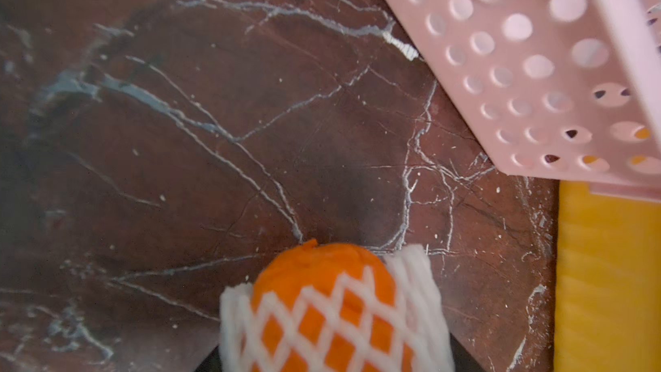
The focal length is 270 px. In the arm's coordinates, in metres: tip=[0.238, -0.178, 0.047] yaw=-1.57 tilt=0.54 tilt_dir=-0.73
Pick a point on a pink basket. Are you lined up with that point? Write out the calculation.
Pink basket: pixel (581, 92)
Spot straight below the gripper: (309, 295)
Error right in the picture ≈ 0.071 m
Error up in the picture ≈ 0.079 m
Picture right, in the arm's axes = (cos(yaw), sin(yaw)) = (cos(-1.57), sin(-1.57)) = (0.001, -1.000)
Picture up, in the arm's axes = (-sin(yaw), cos(yaw)) = (1.000, 0.001)
Move = error right * picture right + error up * picture up = 0.071 * (0.001, -1.000) + 0.079 * (1.000, 0.001) = (0.079, -0.071) m
Target = tip + move = (0.238, -0.178) + (0.079, -0.071) = (0.317, -0.249) m
Length of the move = sqrt(0.079^2 + (-0.071)^2) = 0.106 m
Lined up (within 0.02 m)? 0.106 >= 0.02, so no
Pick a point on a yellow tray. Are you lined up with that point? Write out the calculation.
Yellow tray: pixel (630, 265)
Spot straight below the gripper: (309, 295)
Error right in the picture ≈ 0.152 m
Error up in the picture ≈ 0.010 m
Picture right, in the arm's axes = (cos(yaw), sin(yaw)) = (cos(-1.57), sin(-1.57)) = (0.001, -1.000)
Picture up, in the arm's axes = (-sin(yaw), cos(yaw)) = (1.000, 0.001)
Move = error right * picture right + error up * picture up = 0.152 * (0.001, -1.000) + 0.010 * (1.000, 0.001) = (0.010, -0.152) m
Target = tip + move = (0.238, -0.178) + (0.010, -0.152) = (0.248, -0.330) m
Length of the move = sqrt(0.010^2 + (-0.152)^2) = 0.152 m
Lined up (within 0.02 m)? 0.152 >= 0.02, so no
